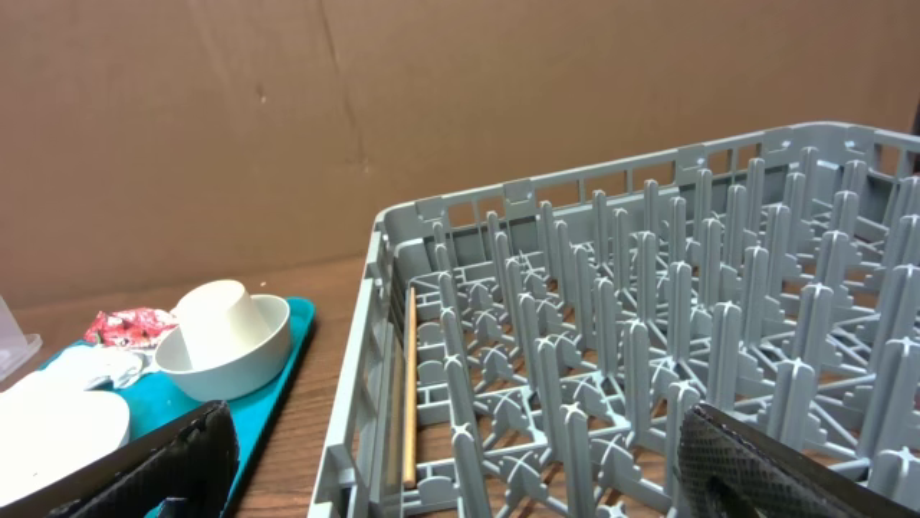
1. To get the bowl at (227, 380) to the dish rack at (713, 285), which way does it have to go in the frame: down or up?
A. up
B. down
A
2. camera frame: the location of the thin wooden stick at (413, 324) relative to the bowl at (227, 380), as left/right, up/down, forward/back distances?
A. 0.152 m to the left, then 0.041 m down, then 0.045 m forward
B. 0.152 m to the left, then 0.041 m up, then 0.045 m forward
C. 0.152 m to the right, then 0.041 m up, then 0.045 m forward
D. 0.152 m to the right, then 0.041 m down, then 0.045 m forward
C
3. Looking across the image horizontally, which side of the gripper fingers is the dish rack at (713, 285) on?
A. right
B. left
A
